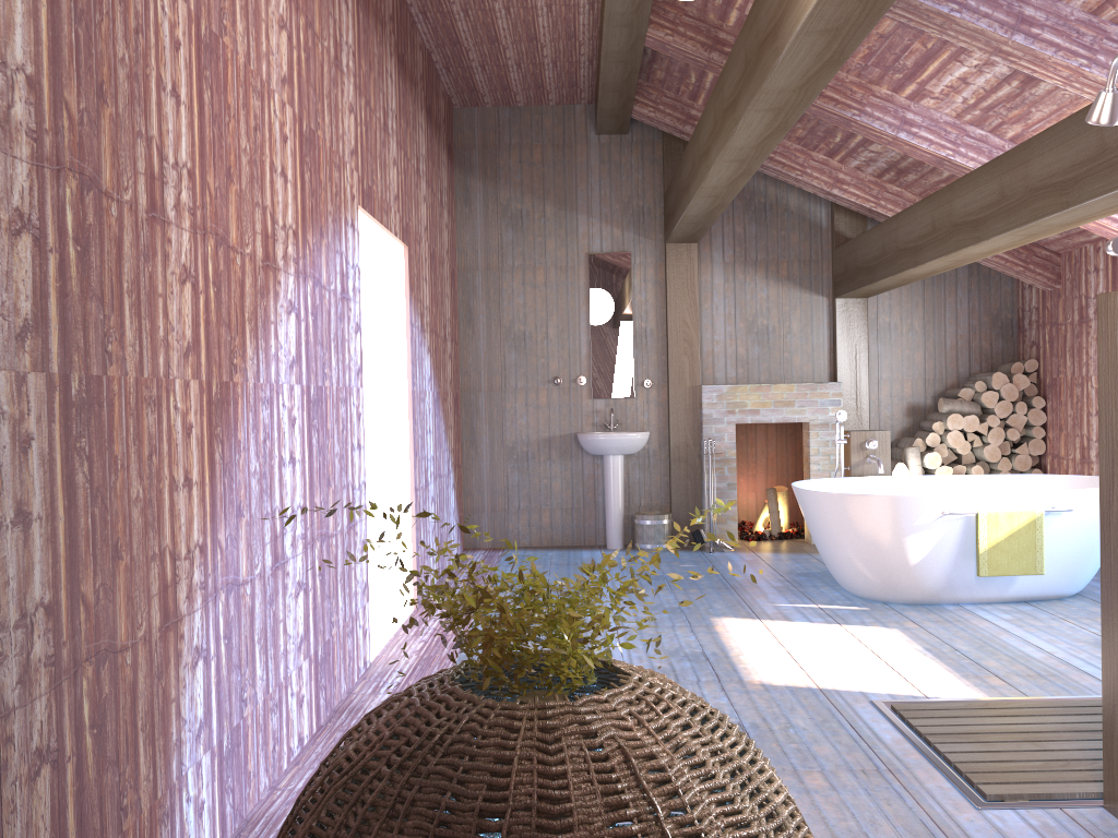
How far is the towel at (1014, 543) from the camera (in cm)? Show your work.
Edges: (976, 543), (1043, 543)
Actual size ~ 36.5 cm
Size in pixels = 1043 - 976 = 67 px
Focal length ~ 970 px
Distance = focal length * actual size / size in pixels = 970 * 36.5 / 67 = 528.4 cm
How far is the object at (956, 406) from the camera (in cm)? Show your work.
Edges: (937, 403), (981, 411)
Actual size ~ 34.7 cm
Size in pixels = sqrt((981 - 937)**2 + (411 - 403)**2) = 45 px
Distance = focal length * actual size / size in pixels = 970 * 34.7 / 45 = 748.0 cm
